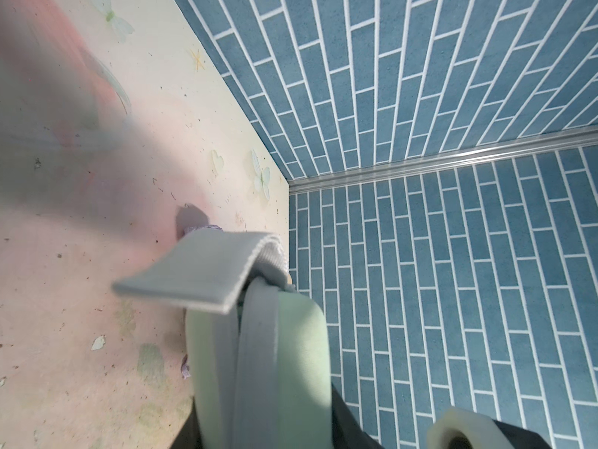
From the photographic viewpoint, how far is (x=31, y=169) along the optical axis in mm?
155

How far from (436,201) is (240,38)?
602 millimetres

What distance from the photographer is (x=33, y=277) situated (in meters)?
0.149

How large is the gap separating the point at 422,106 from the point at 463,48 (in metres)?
0.124

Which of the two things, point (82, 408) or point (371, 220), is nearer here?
point (82, 408)

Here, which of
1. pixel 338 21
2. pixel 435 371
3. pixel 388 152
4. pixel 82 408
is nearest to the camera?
pixel 82 408

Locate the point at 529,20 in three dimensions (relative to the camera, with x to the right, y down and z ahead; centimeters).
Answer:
(33.0, -27.6, 43.2)

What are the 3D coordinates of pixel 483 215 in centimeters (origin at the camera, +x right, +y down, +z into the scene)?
(45.4, -1.8, 69.4)

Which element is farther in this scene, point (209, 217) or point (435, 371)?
point (435, 371)

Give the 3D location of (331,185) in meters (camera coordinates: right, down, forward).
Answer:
(0.094, -0.111, 0.818)

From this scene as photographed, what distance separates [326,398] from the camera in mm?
72

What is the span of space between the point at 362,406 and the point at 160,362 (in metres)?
0.575

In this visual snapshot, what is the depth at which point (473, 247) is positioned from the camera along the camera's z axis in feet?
2.226

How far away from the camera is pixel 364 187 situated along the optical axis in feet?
2.603

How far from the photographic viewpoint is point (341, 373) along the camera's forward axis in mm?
665

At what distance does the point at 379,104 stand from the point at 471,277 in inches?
17.49

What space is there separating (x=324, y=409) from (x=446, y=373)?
69.7 centimetres

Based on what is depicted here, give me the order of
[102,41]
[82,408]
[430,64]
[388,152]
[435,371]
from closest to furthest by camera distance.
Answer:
[82,408]
[102,41]
[430,64]
[435,371]
[388,152]

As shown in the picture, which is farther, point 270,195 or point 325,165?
point 325,165

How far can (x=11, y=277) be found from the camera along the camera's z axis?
138mm

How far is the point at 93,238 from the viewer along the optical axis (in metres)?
0.190

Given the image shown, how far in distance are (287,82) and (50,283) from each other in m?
0.466

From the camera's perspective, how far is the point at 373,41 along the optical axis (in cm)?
43.5
